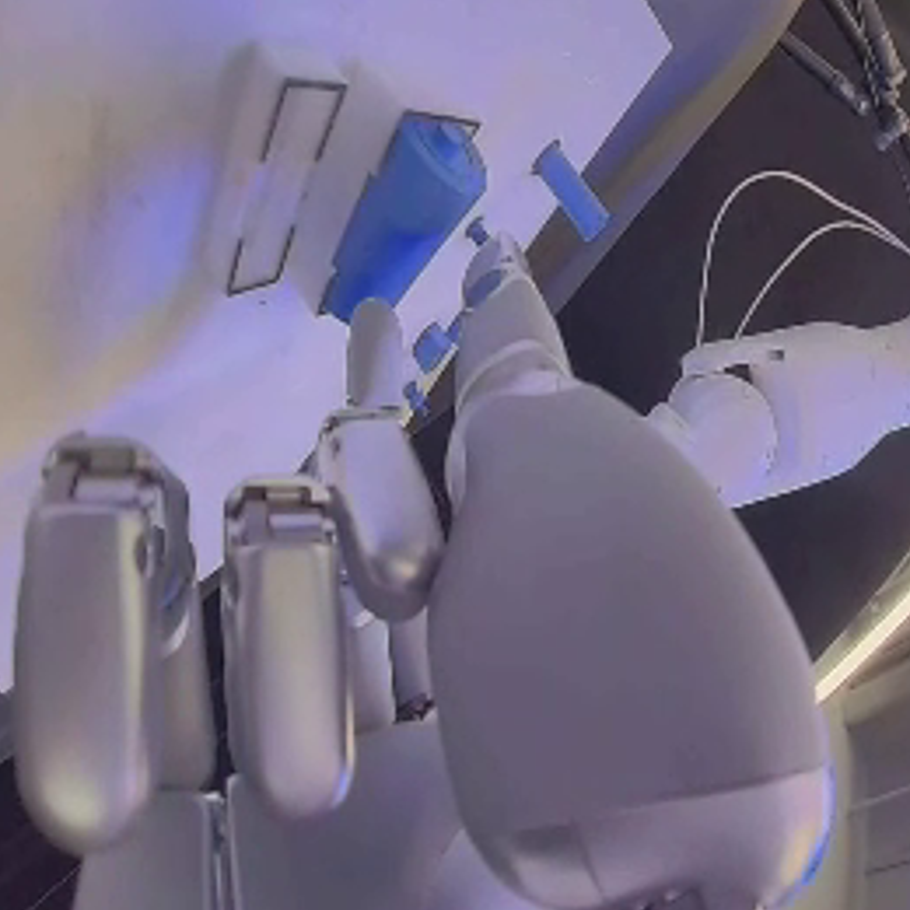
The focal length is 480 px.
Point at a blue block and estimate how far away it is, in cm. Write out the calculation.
Pixel: (404, 211)
Opposite edges: (362, 197), (442, 240)
Size in pixels = sqrt((442 - 362)^2 + (240 - 197)^2) = 91 px
Real size ≈ 2.5 cm
Distance from the camera = focal length * real size / size in pixels = 480 * 2.5 / 91 = 13.2 cm
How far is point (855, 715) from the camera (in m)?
2.13
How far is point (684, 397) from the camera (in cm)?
33.4
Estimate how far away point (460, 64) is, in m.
0.14
